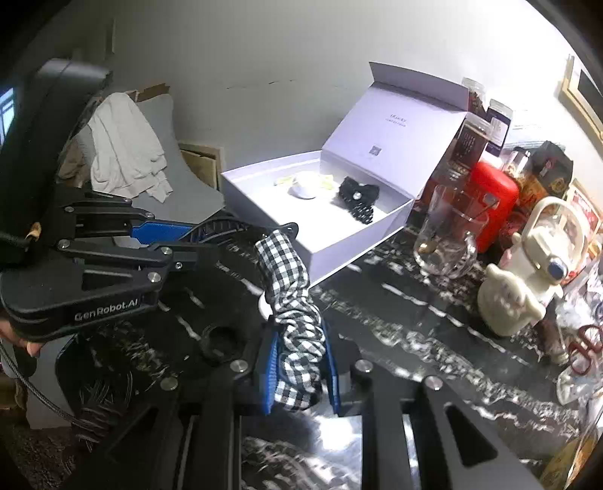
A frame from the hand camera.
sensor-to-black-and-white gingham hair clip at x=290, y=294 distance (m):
0.112
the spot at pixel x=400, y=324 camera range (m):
0.245
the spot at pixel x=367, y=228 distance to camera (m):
0.275
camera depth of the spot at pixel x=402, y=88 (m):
0.355
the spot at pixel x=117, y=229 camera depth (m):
0.123
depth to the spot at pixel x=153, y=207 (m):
0.746
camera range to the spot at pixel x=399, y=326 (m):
0.244
